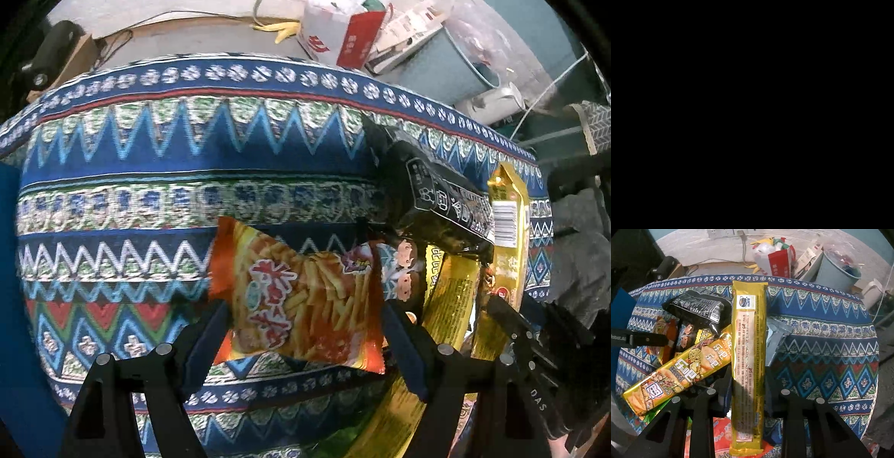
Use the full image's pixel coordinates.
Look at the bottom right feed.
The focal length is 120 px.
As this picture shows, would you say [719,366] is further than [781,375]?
No

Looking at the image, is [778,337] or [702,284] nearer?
[778,337]

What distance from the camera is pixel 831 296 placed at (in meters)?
0.163

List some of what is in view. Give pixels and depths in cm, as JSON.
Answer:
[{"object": "crinkled black plastic packet", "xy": [700, 308], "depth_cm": 13.1}]

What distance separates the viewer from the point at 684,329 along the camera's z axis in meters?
0.164

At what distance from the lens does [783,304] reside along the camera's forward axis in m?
0.174

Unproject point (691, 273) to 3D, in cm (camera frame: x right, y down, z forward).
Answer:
(-49.4, -56.6, 73.4)

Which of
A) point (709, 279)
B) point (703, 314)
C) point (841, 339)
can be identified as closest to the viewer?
point (703, 314)

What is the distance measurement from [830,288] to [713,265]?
2.853 feet

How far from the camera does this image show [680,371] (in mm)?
116

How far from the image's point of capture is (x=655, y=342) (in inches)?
5.05

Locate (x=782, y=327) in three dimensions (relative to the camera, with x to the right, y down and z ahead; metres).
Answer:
(0.042, -0.022, 0.158)

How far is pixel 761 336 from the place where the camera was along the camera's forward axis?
0.100 metres

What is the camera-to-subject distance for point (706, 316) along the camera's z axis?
0.420 ft

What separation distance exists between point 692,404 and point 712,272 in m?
0.902

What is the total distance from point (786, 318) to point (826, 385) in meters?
0.121

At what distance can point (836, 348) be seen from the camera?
6.02 inches

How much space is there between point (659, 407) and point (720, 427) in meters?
0.090
